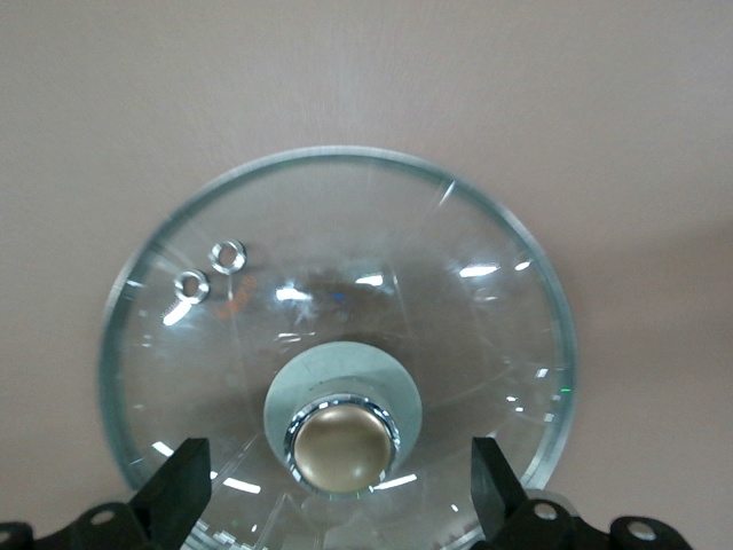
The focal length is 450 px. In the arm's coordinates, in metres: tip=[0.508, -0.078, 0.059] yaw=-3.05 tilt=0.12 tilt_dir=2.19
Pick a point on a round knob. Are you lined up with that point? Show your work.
Round knob: at (341, 447)
Going straight down, the gripper lands at: (342, 437)
Offset right in the picture ≈ 0.000 m
Offset up in the picture ≈ -0.004 m
Picture right, in the arm's axes = (cos(yaw), sin(yaw)) = (cos(-3.05), sin(-3.05)) = (-0.996, -0.091)
Picture up, in the arm's axes = (-sin(yaw), cos(yaw)) = (0.091, -0.996)
Move = offset right × picture right + offset up × picture up = 0.000 × (-0.996, -0.091) + (-0.004) × (0.091, -0.996) = (0.000, 0.004) m
Target = tip + move = (0.508, -0.078) + (0.000, 0.004) = (0.508, -0.074) m
Length of the move = √(0.000² + 0.004²) = 0.004 m
Lined up (within 0.02 m)? 0.004 < 0.02, so yes
